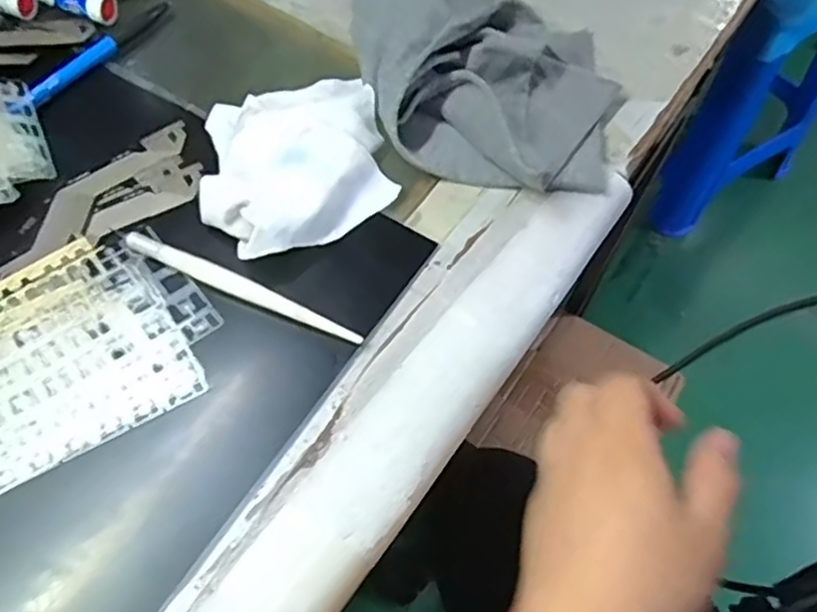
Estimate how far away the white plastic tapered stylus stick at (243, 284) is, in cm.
33.8
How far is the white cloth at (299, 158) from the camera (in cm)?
36.4
